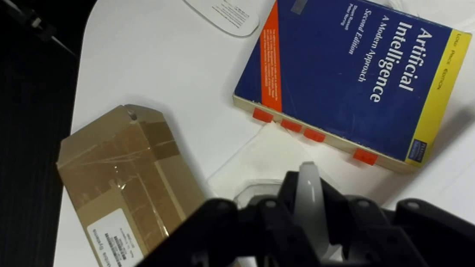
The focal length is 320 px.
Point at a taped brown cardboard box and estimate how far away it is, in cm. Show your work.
Position in the image: (130, 183)
Edge pixels: (78, 217), (185, 163)
Size in the image = √((185 - 78)² + (217 - 163)²) = 120 px
Physical size ≈ 13.8 cm
Distance from the camera = focal length × physical size / size in the image = 320 × 13.8 / 120 = 36.8 cm
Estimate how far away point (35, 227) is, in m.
1.220
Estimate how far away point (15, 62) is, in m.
1.325
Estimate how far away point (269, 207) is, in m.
0.121
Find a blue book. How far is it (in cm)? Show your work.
Position in the image: (348, 78)
Edge pixels: (258, 40), (445, 108)
Size in the image = √((445 - 258)² + (108 - 40)²) = 199 px
Physical size ≈ 23.8 cm
Distance from the camera = focal length × physical size / size in the image = 320 × 23.8 / 199 = 38.3 cm
